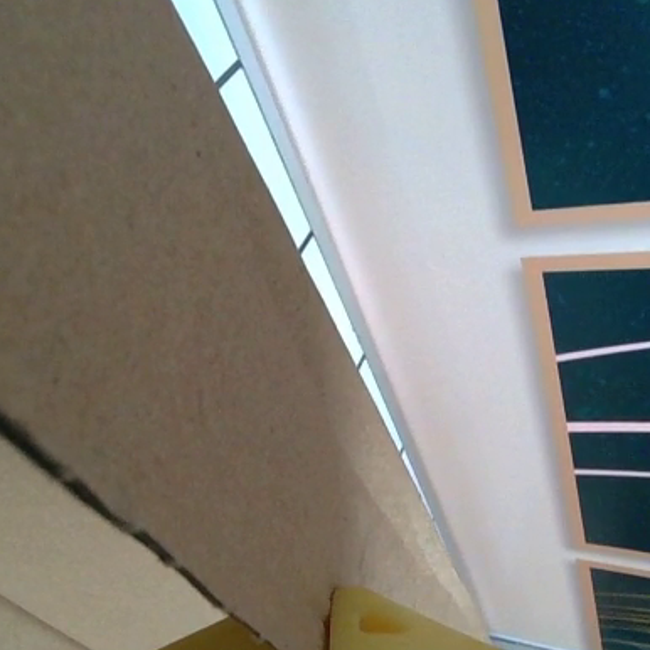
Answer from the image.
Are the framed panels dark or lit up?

The framed panels are mostly dark.

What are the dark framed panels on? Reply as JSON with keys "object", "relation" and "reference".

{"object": "dark framed panels", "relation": "on", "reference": "pale wall"}

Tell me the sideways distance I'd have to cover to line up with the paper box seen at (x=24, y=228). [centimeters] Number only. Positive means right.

-2.2

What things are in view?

Brown cardboard, a yellow plastic-looking part, a pale wall, dark framed panels

